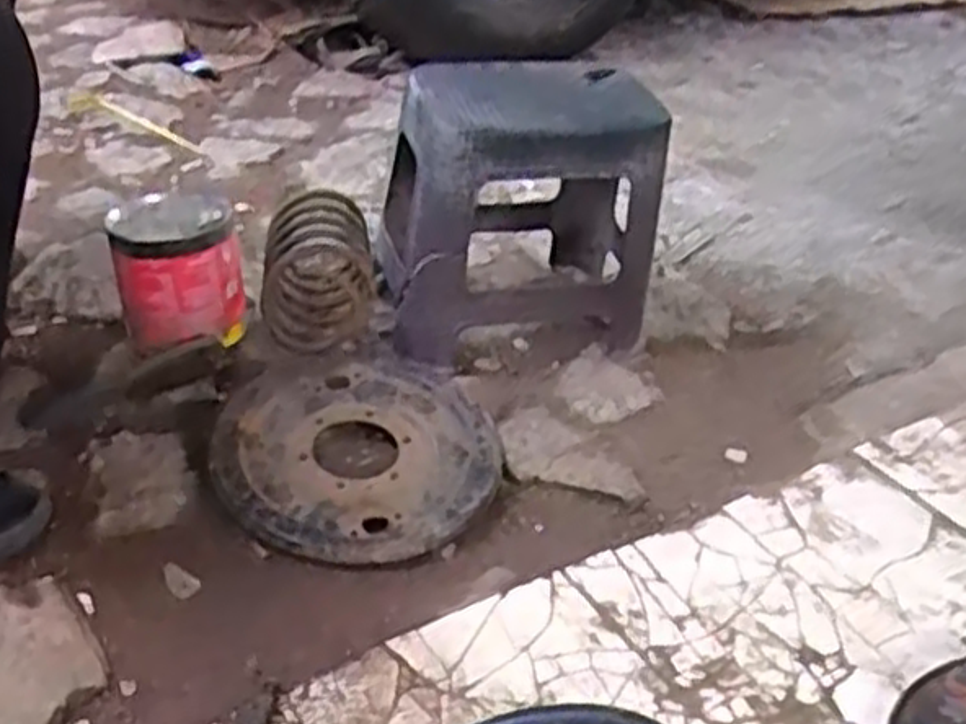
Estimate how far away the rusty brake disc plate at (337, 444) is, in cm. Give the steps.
Edges: (208, 456), (502, 456)
Real size ≈ 32.2 cm
Apparent size = 502 − 208 = 294 px
Focal length ≈ 1100 px
Depth = focal length × real size / apparent size = 1100 × 32.2 / 294 = 120.5 cm
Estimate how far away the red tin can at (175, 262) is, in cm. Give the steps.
Edges: (166, 192), (166, 348)
Real size ≈ 19.1 cm
Apparent size = 348 − 192 = 156 px
Depth = focal length × real size / apparent size = 1100 × 19.1 / 156 = 134.7 cm
